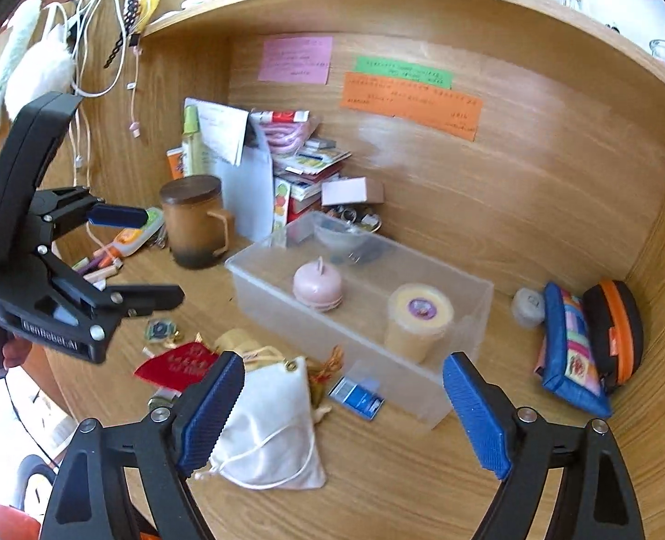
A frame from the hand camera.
How far is the spot at column 189, row 483 to the spot at column 205, row 200?
[A] 7.3 in [B] 12.1 in [C] 33.1 in [D] 20.0 in
[B] 12.1 in
Does the spot at column 435, row 296 lie beyond 8 in of the camera?
[A] No [B] Yes
[B] Yes
8.6 in: is the spot at column 233, row 232 farther than that from the camera?
[A] No [B] Yes
[B] Yes
What's the camera depth reading for the spot at column 458, row 358?
[A] 3.9 in [B] 0.5 in [C] 0.9 in [D] 1.9 in
[A] 3.9 in
Which has the lower depth value, the spot at column 148, row 324 or the spot at column 189, row 483?
[A] the spot at column 189, row 483 [B] the spot at column 148, row 324
[A] the spot at column 189, row 483
